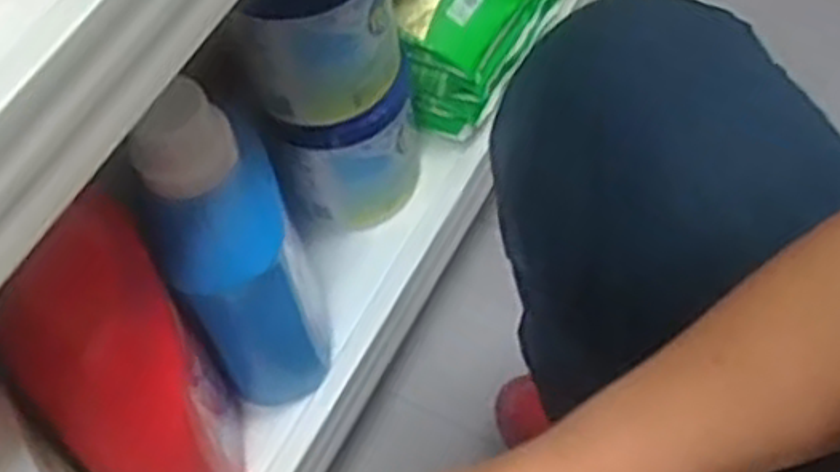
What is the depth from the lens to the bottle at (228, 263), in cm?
68.6
